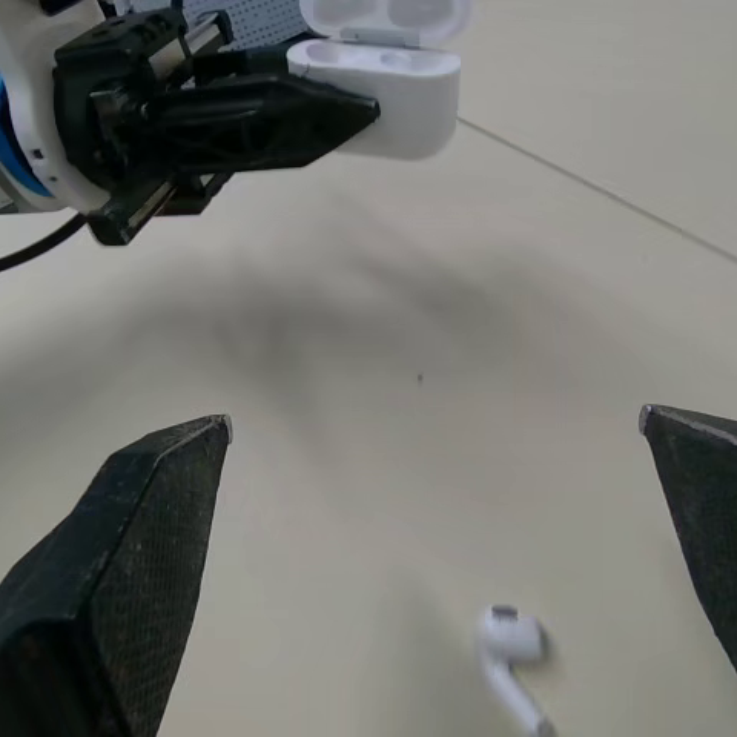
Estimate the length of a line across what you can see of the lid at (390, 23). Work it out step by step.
Physical span ≈ 4.6 cm
Opposite edges: (307, 23), (465, 23)
Span in the image = 465 − 307 = 158 px
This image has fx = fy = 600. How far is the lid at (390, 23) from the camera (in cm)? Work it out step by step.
Distance = focal length × physical span / span in the image = 600 × 4.6 / 158 = 17.5 cm
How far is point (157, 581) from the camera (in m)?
0.070
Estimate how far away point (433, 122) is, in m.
0.178
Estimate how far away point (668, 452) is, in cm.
9.4
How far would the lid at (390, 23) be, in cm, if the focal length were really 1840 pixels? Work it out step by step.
Distance = focal length × physical span / span in the image = 1840 × 4.6 / 158 = 53.6 cm
